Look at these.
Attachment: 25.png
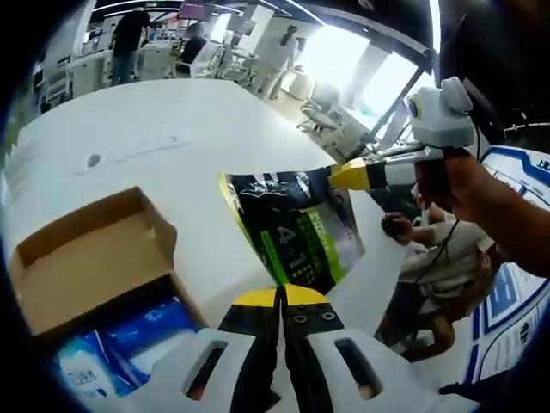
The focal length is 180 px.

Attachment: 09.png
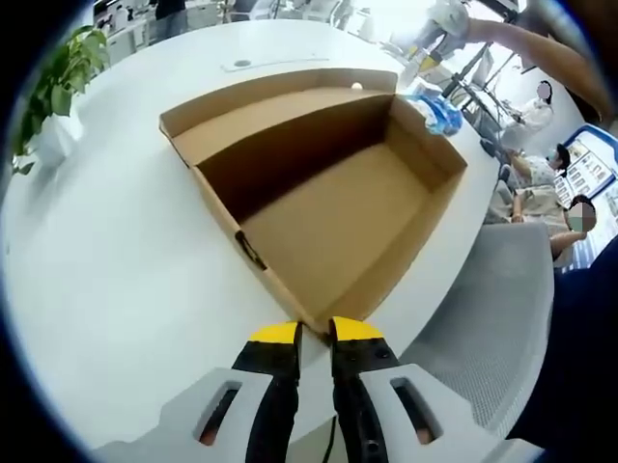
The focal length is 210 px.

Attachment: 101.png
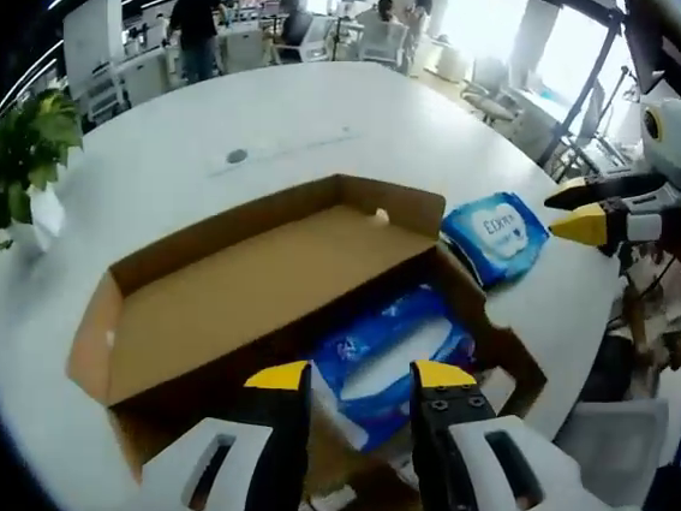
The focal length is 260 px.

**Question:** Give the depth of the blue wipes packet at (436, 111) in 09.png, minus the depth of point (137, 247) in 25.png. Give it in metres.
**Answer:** 0.237 meters

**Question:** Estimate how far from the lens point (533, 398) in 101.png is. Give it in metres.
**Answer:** 0.127 meters

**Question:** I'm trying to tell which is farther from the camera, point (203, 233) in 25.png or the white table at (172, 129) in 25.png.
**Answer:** the white table at (172, 129) in 25.png

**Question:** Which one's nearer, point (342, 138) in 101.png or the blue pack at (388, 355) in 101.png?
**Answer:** the blue pack at (388, 355) in 101.png

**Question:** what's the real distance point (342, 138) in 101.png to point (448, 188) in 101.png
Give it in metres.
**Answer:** 0.209 meters

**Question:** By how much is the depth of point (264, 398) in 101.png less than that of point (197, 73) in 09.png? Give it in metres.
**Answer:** 0.212 meters

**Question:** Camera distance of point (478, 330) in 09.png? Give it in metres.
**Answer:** 0.185 meters

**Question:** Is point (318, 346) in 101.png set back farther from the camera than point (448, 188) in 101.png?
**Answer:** no

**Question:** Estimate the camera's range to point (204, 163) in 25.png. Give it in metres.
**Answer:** 0.352 meters

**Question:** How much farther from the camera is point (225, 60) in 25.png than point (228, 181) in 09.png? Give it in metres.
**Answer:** 1.990 meters

